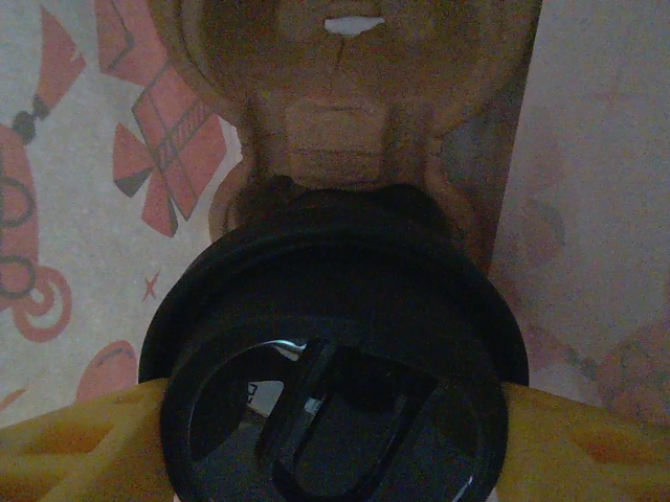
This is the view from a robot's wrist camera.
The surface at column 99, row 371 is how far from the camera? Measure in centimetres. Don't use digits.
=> eleven centimetres
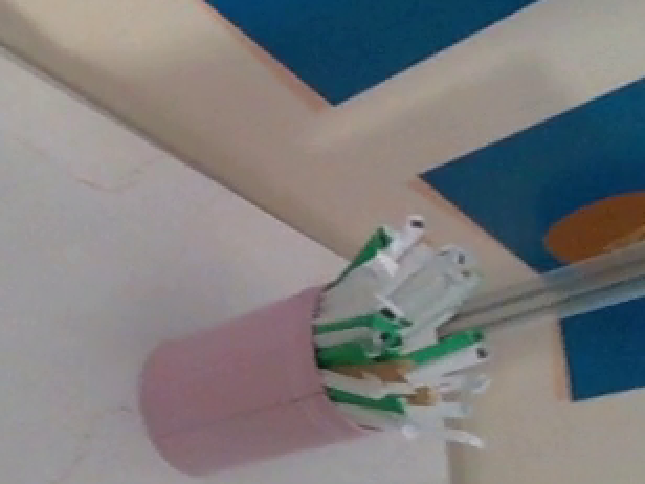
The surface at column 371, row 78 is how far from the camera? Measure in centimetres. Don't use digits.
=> sixty-six centimetres
